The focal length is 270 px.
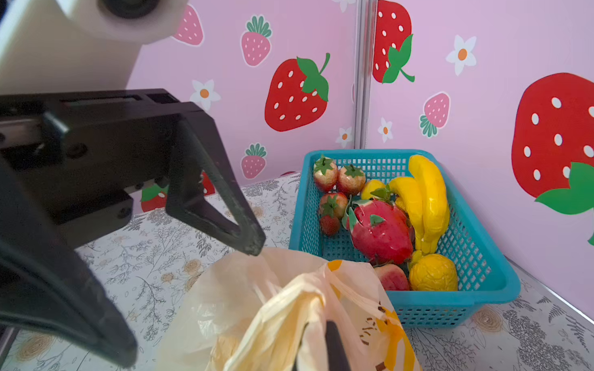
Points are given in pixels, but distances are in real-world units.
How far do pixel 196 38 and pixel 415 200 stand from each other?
20.61 inches

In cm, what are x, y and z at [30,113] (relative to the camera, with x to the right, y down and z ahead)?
(-10.4, -2.7, 11.7)

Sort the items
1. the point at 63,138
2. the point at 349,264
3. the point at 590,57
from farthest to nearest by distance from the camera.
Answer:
1. the point at 590,57
2. the point at 349,264
3. the point at 63,138

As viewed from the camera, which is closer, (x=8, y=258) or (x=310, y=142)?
(x=8, y=258)

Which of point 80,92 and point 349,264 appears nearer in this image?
point 80,92

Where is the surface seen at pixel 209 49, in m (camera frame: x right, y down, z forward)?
(-0.182, -0.270, 0.595)

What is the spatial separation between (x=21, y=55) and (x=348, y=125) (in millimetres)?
753

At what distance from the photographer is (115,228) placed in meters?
0.16

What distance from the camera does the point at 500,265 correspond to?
0.30m

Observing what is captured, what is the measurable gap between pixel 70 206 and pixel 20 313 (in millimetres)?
51

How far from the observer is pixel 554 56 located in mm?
340

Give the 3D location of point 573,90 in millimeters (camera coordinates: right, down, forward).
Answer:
(369, -118, 327)

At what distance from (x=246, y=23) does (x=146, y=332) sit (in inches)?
22.21

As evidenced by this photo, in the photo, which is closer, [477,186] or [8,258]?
[8,258]

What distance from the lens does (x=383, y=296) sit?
21.5 cm

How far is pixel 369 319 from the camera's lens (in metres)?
0.19

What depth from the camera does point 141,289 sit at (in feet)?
1.50

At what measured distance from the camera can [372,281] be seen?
0.22 metres

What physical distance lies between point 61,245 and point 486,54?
22.10 inches

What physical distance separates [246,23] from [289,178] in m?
0.34

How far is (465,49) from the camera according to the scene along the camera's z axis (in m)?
0.46

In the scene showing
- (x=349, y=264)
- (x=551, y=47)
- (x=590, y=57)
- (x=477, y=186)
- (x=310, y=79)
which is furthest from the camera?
(x=310, y=79)

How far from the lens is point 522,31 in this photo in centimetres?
36.9
